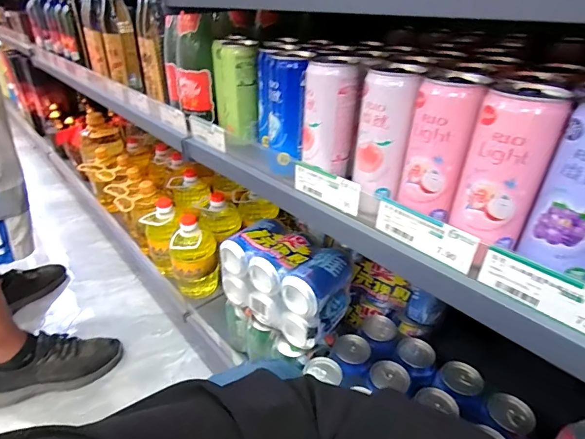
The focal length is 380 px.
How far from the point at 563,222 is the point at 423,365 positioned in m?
0.360

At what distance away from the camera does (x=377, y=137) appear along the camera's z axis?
0.377 metres

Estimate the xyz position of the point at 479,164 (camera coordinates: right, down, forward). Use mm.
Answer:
(146, -43, 312)

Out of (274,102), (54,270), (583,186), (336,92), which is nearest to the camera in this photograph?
(583,186)

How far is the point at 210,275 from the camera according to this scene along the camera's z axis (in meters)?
0.807

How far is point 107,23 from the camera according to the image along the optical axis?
2.517 ft

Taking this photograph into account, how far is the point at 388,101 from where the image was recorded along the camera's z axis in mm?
358

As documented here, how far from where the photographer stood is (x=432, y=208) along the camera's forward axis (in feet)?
1.189

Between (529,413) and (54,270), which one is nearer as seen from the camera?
(529,413)

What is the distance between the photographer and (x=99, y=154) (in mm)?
1060

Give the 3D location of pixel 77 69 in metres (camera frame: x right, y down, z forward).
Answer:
(-0.581, -0.405, 0.986)

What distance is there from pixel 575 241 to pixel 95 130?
1.177 metres

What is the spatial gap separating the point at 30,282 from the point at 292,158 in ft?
2.912

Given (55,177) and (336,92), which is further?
(55,177)

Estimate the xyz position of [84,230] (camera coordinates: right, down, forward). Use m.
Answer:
(-0.714, 0.039, 1.253)

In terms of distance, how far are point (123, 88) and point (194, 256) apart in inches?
15.20

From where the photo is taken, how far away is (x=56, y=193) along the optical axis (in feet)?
5.209

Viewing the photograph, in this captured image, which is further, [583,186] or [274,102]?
[274,102]

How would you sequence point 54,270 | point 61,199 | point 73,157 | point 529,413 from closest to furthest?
point 529,413, point 54,270, point 73,157, point 61,199

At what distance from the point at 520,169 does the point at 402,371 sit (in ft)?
1.188

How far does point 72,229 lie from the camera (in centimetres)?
127.9

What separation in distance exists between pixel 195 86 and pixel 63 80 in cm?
77.5

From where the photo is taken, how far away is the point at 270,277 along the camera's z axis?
0.562 m
